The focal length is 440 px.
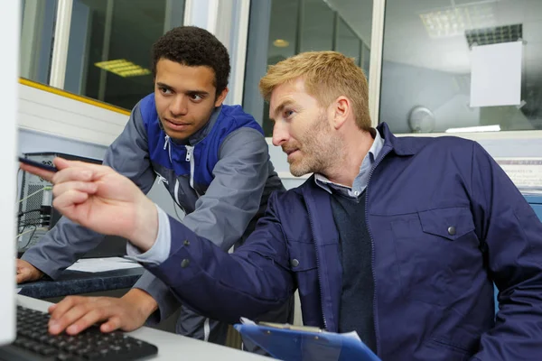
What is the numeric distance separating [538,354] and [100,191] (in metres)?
0.80

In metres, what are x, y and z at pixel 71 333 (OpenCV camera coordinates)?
(-0.25, 0.20, 0.56)

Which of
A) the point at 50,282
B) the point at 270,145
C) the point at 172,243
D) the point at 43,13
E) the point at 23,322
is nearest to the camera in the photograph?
the point at 23,322

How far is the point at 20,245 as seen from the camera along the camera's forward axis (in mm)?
1328

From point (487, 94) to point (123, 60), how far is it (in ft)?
13.6

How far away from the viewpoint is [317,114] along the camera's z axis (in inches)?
46.0

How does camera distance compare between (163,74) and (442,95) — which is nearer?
(163,74)

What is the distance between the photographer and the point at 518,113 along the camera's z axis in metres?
1.87

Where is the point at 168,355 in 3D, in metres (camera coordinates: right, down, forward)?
(-0.12, 0.21, 0.52)

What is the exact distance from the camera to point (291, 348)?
652mm

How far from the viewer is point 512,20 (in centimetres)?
194

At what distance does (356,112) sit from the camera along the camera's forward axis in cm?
123

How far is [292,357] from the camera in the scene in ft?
2.31

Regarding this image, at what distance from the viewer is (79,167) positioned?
1.91 feet

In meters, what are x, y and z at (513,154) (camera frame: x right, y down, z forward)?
(0.98, -0.10, 1.79)

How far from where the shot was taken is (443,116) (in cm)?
202

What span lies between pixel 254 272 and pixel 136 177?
0.66 metres

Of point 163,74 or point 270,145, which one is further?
point 270,145

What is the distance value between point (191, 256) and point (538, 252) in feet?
2.22

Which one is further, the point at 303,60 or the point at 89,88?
the point at 89,88

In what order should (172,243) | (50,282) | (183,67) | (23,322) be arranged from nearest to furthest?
(23,322), (172,243), (50,282), (183,67)

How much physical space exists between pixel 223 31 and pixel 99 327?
2.12 m

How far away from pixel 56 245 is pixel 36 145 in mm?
605
